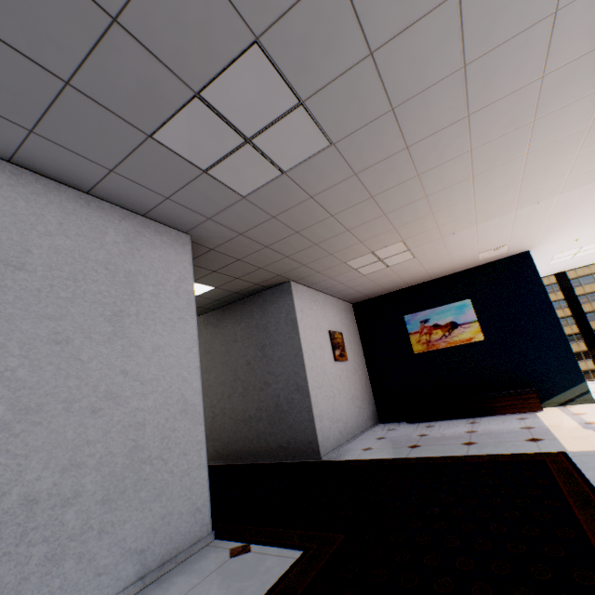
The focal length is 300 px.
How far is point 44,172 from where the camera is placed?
7.45 ft

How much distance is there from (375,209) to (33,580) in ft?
13.3

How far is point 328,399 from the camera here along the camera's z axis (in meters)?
5.35

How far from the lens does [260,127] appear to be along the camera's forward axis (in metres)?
2.22

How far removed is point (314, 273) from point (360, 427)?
11.0 ft

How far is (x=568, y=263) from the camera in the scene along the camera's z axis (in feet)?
25.5

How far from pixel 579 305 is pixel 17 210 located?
1154cm

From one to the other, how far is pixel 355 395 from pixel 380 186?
463 cm

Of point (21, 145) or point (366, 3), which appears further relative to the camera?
point (21, 145)

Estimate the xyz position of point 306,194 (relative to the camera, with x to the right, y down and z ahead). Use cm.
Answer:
(9, -107, 309)

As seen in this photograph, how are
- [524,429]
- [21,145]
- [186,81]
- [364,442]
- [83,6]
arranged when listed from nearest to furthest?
1. [83,6]
2. [186,81]
3. [21,145]
4. [524,429]
5. [364,442]

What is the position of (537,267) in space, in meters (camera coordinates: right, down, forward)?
(6.13, -0.77, 7.59)

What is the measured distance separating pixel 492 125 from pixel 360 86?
1.38m

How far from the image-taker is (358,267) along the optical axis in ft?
17.7

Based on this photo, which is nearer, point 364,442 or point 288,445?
point 288,445

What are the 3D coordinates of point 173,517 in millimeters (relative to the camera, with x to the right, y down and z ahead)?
(-992, 1757, 2377)

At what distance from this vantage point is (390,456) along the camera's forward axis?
13.6 ft

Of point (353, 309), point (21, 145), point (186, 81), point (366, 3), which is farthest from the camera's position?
point (353, 309)

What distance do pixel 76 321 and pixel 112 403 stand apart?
2.20ft

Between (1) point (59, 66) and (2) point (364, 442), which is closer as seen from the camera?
(1) point (59, 66)

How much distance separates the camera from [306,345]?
5246 mm

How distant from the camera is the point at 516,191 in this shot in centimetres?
375

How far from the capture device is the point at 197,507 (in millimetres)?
2570
